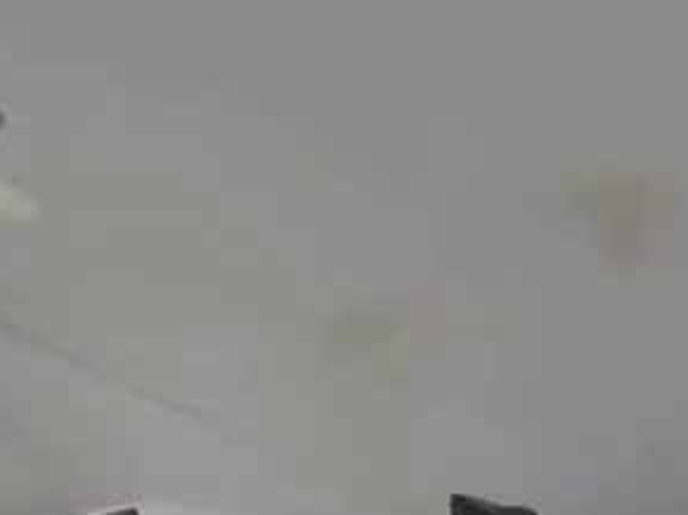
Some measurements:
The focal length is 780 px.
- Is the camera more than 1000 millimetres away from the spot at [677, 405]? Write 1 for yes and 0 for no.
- 0
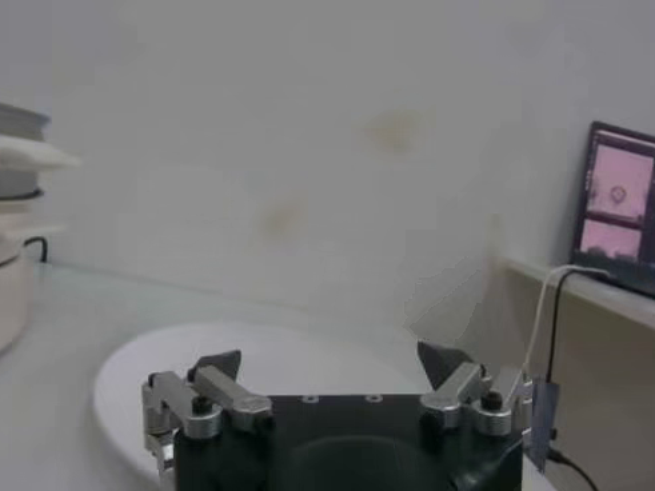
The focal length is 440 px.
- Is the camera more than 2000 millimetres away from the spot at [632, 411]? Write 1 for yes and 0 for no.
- 0
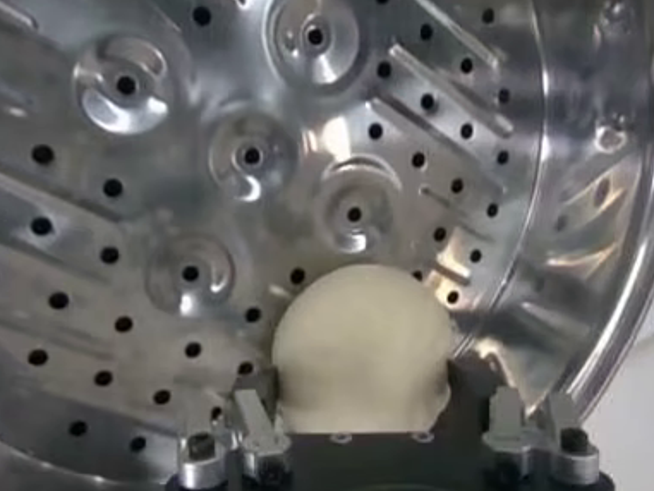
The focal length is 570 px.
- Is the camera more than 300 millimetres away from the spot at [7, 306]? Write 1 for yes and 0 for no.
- 0
